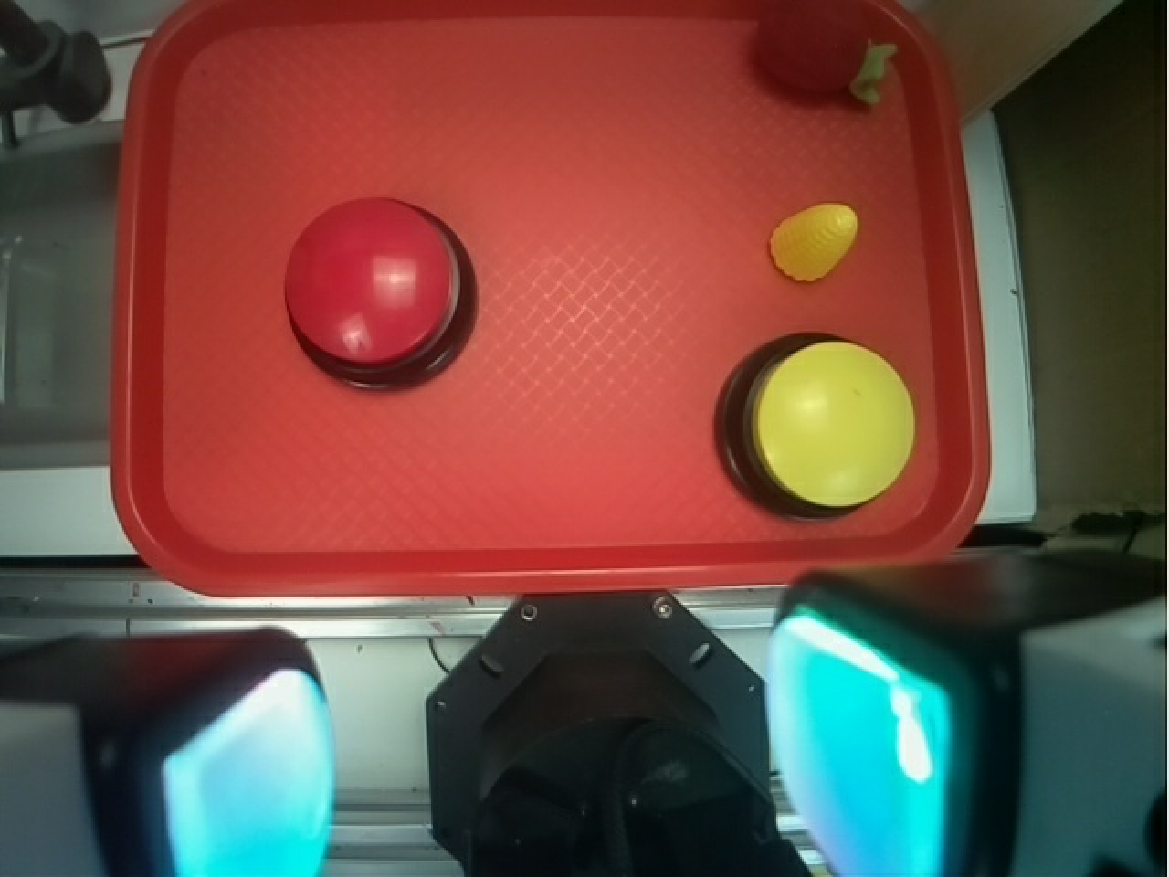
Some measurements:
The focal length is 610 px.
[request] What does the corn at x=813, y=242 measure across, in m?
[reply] About 0.040 m.
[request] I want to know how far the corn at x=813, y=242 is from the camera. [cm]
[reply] About 25.7 cm.
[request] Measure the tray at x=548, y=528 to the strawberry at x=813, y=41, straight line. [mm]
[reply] About 257 mm.
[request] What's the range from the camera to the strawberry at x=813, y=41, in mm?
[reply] About 264 mm.
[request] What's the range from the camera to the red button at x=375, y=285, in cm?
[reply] About 23.1 cm.
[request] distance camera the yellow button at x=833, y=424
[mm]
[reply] About 245 mm.
